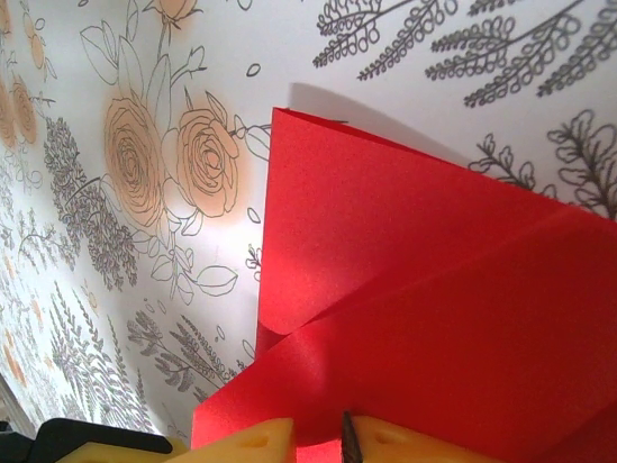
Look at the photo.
[INFO] wrist frame vert delta from the gripper's centerline to the red paper at (x=428, y=292): up: 40 mm
[INFO] the red paper at (x=428, y=292) lateral side vs the fingertips: right
[INFO] camera depth of the red paper at (x=428, y=292): 68 mm
